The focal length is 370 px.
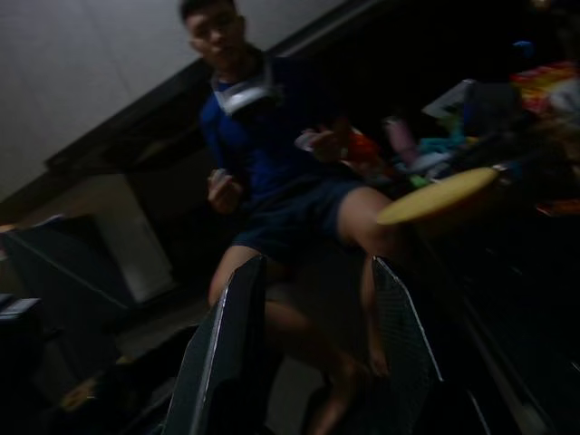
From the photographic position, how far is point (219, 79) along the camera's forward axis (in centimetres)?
109.5

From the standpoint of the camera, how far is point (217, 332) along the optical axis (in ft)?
0.250

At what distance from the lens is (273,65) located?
1.064m

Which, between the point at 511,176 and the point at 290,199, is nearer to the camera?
the point at 511,176

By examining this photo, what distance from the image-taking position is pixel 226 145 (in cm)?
115.9

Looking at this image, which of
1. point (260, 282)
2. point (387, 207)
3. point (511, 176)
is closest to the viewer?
point (260, 282)

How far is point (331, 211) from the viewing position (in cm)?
98.1

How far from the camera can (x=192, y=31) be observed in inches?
38.90

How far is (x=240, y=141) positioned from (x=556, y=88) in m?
0.801

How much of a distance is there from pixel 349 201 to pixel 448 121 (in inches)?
23.08

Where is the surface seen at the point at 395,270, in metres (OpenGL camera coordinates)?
(0.028, -0.016, -0.100)

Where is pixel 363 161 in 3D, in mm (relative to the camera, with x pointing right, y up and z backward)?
(263, 182, -1352)

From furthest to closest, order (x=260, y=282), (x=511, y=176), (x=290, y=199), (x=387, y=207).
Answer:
(x=290, y=199)
(x=387, y=207)
(x=511, y=176)
(x=260, y=282)

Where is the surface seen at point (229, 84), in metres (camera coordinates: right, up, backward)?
(-0.184, 0.371, -1.076)

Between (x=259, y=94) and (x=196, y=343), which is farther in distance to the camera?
(x=259, y=94)

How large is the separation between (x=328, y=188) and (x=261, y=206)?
21.8 cm

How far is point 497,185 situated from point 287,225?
0.580 metres

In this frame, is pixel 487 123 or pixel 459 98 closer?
pixel 487 123

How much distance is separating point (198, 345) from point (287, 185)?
101.7 cm

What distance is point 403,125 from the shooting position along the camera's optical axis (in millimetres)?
1316

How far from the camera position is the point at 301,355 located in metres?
0.911

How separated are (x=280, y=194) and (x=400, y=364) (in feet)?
3.305

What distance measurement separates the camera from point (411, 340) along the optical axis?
0.081 meters
